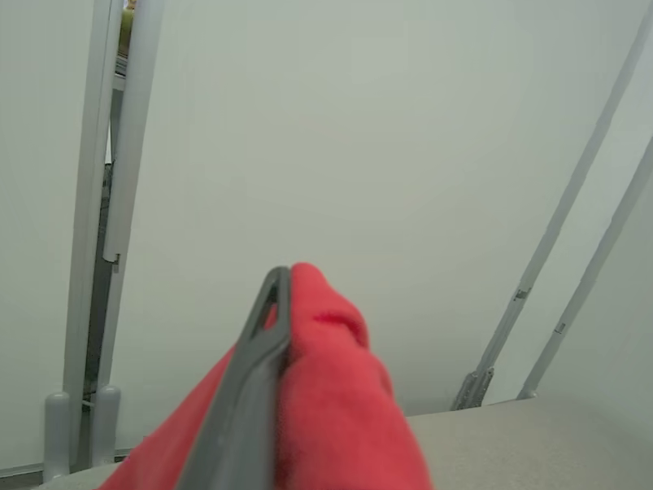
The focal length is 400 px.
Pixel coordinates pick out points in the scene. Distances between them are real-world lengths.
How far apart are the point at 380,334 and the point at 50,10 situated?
844mm

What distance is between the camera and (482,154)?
0.87 m

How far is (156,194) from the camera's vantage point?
23.03 inches

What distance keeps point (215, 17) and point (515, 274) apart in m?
0.98

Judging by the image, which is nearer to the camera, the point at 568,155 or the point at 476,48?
the point at 476,48

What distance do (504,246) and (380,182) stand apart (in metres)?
0.46

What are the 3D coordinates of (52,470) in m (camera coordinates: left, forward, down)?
(0.497, 0.658, 0.409)

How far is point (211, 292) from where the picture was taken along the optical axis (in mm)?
700

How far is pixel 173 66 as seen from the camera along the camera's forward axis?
0.53 meters

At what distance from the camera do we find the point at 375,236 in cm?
82.2

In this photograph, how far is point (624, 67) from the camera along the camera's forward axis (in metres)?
0.97

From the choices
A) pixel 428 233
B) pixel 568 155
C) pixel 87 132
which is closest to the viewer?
pixel 87 132

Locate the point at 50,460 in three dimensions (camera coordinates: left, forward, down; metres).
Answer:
(0.502, 0.662, 0.393)

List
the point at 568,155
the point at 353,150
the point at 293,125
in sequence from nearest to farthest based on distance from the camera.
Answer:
the point at 293,125
the point at 353,150
the point at 568,155

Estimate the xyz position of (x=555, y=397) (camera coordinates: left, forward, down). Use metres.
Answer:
(-0.531, 0.938, 0.354)

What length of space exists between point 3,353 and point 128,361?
0.624 feet

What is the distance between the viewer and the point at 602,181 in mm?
1022

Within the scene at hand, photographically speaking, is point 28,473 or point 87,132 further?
point 28,473

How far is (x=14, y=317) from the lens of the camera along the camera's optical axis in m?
0.55

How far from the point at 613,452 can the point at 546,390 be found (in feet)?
1.08

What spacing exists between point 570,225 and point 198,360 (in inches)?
38.76

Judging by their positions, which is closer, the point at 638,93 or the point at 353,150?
the point at 353,150

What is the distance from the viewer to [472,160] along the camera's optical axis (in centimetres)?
86.2
